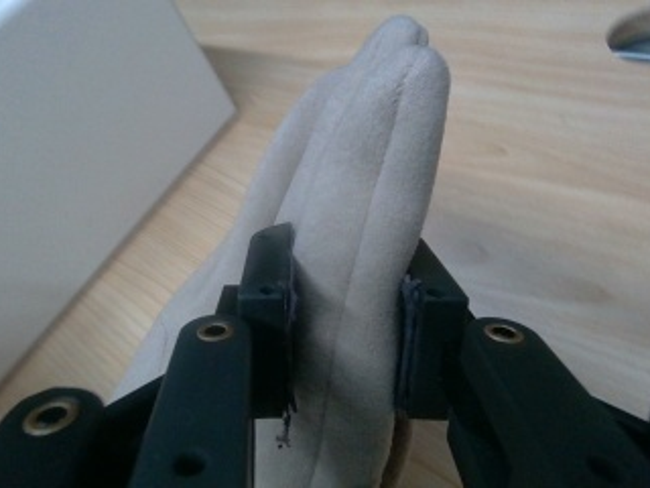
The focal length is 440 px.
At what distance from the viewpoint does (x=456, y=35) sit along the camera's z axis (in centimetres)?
31.0

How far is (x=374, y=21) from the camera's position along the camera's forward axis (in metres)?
0.351

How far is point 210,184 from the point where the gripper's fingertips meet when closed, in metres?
0.215

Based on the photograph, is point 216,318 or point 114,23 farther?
point 114,23

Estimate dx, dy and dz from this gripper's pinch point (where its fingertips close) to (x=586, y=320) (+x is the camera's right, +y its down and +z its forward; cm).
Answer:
(10.5, 2.4, 7.3)

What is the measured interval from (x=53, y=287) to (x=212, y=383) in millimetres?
261

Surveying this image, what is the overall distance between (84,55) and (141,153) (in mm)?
67

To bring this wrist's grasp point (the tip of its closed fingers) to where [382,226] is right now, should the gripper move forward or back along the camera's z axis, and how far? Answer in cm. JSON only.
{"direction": "back", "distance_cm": 2.8}

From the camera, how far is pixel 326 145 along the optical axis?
0.095 metres

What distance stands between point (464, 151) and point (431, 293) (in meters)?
0.193

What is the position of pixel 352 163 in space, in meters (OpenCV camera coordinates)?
(0.005, -0.016, 0.088)

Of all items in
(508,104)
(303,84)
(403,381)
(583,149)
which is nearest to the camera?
(403,381)

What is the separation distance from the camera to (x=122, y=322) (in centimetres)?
26.0

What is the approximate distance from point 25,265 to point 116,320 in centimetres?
6.2

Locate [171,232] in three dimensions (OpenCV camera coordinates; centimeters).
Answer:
(-10.3, -0.7, 29.0)

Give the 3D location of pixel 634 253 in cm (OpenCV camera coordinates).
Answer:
(12.9, 0.4, 19.5)

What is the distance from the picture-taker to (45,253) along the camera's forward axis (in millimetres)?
256

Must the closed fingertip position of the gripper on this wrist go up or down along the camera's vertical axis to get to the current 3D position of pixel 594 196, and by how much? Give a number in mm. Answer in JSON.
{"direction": "up", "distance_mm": 29}

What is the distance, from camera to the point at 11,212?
0.233 m

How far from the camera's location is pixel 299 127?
0.455 ft

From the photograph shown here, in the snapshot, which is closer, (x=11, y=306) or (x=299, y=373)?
(x=299, y=373)

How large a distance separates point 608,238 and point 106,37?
277 mm

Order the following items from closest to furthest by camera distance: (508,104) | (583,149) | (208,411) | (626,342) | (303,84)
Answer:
(208,411)
(626,342)
(583,149)
(508,104)
(303,84)

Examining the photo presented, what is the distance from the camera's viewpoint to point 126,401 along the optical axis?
6.3 cm

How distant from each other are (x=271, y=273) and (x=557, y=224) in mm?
177

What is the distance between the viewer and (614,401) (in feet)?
0.551

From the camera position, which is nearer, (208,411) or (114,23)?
(208,411)
